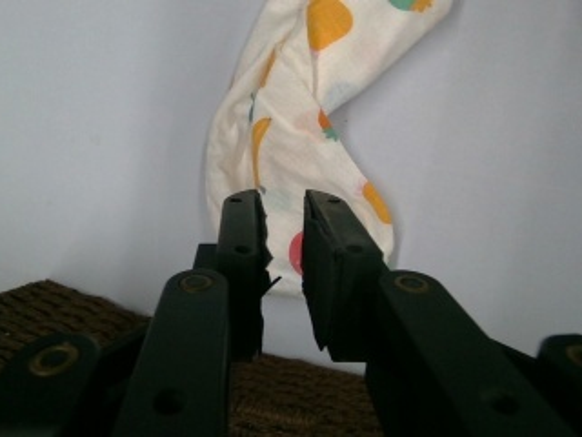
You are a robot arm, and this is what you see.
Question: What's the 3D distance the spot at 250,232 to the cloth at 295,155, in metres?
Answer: They're about 0.155 metres apart.

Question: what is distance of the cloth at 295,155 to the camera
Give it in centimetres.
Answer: Close to 24.0 centimetres.

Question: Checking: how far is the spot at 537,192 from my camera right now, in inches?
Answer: Roughly 10.1 inches from the viewpoint.

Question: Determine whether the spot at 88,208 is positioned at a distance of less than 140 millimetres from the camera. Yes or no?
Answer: no

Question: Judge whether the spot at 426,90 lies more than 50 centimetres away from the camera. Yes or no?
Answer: no

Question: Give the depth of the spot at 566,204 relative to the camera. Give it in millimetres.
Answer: Looks like 255 millimetres.

